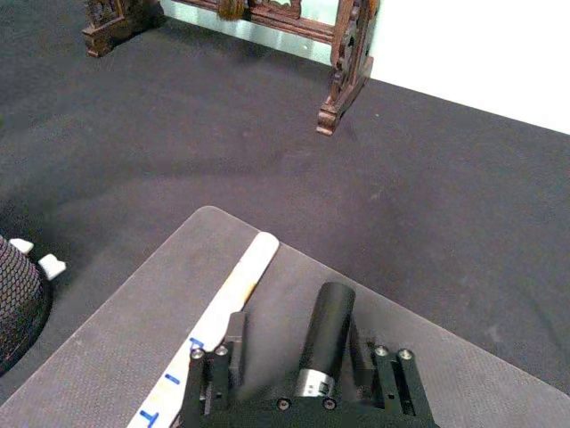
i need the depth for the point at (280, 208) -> About 23.5 cm.
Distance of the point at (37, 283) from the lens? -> About 18.5 cm.
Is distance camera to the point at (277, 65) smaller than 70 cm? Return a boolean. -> True
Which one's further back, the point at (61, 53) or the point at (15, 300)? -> The point at (61, 53).
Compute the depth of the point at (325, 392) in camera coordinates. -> About 15.8 cm.
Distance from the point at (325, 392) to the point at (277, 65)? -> About 29.6 cm.
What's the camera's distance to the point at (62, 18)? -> About 39.6 cm.
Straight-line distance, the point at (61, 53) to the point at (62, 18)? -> About 7.7 cm.
